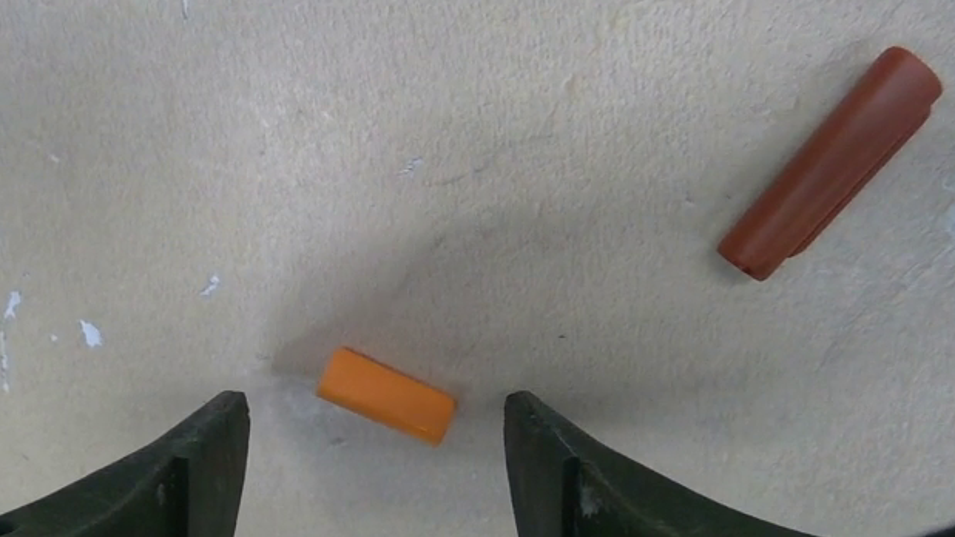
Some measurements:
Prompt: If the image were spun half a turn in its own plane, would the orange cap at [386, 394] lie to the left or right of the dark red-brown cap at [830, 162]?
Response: right

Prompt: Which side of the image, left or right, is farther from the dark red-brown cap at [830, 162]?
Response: left

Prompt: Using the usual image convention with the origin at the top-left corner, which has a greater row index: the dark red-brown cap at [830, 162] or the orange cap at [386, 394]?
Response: the orange cap

